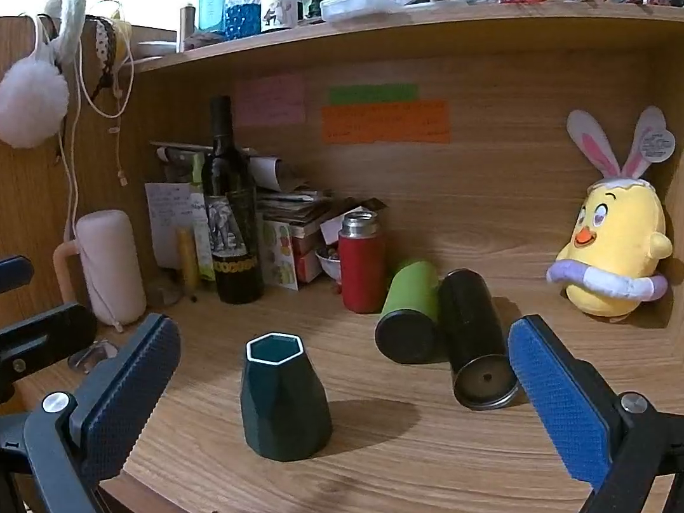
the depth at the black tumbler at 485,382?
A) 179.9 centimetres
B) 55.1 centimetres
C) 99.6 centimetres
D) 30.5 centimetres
D) 30.5 centimetres
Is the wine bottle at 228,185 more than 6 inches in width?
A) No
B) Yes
A) No
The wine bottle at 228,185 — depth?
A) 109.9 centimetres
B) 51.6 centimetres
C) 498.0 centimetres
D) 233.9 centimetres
B) 51.6 centimetres
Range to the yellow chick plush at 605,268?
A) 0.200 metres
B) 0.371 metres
B) 0.371 metres
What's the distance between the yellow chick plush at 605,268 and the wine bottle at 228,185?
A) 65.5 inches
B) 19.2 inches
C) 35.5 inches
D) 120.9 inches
B) 19.2 inches
